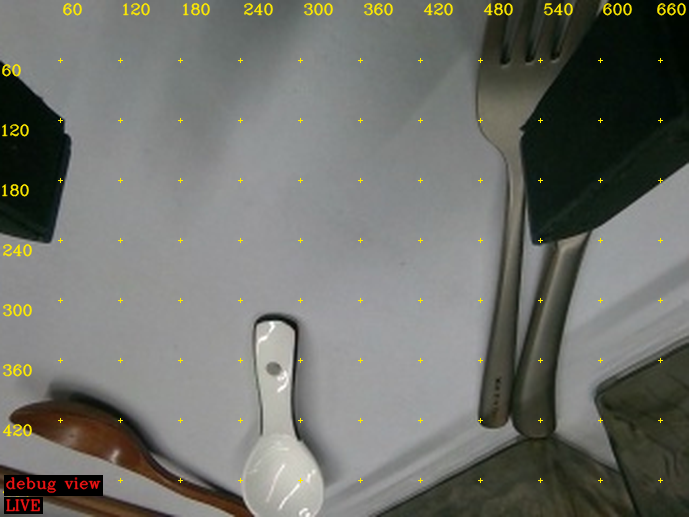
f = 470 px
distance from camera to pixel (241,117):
5.3 inches
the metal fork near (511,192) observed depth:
5.5 inches
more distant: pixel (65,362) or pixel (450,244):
pixel (65,362)
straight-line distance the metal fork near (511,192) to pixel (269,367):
4.3 inches
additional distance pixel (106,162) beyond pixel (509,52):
1.3 inches
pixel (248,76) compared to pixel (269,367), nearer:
pixel (248,76)
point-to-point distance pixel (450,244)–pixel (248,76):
3.2 inches
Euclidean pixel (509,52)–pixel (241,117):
2.9 inches
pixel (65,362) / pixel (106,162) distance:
4.6 inches
